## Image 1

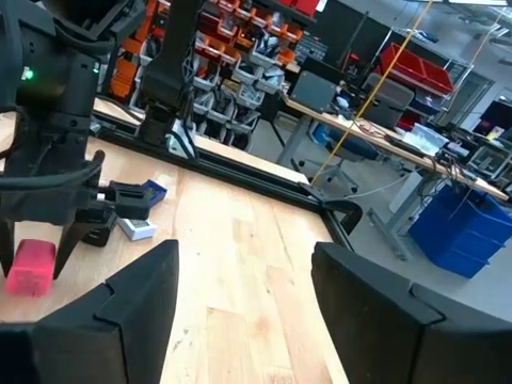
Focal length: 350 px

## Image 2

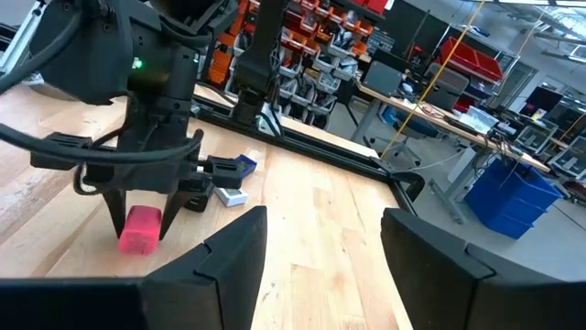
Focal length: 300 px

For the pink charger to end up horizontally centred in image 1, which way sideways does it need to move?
right
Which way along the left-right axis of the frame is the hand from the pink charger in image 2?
right
